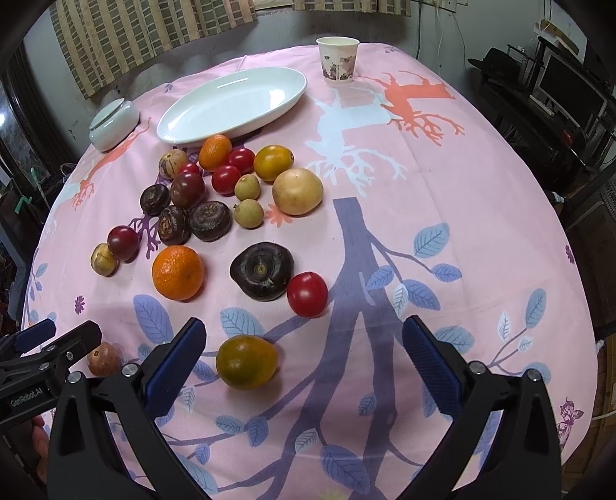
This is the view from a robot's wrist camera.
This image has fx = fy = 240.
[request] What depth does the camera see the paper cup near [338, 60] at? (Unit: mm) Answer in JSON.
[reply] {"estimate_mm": 291}
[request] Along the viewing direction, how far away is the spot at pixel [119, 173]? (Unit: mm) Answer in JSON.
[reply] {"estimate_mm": 304}
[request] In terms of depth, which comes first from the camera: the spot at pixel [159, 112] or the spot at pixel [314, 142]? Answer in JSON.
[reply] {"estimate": "spot at pixel [314, 142]"}
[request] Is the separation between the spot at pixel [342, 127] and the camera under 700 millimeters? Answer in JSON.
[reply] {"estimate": true}
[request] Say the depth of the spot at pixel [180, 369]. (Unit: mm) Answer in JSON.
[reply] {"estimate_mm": 79}
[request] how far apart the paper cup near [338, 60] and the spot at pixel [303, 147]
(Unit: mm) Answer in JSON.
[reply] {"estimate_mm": 199}
